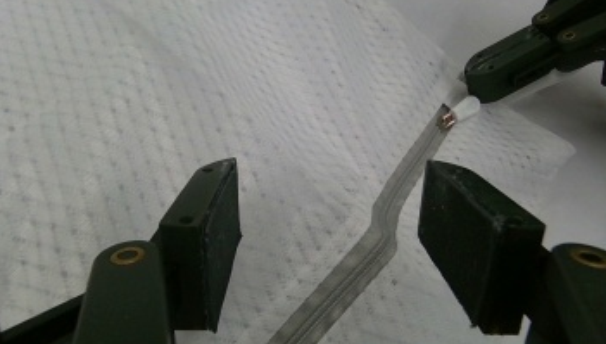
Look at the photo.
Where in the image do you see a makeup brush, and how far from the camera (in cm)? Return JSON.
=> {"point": null, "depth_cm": null}
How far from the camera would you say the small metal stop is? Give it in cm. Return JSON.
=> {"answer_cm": 21}
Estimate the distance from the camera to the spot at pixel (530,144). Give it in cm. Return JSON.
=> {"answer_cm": 22}
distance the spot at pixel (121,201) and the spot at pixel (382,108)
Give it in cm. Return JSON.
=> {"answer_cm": 13}
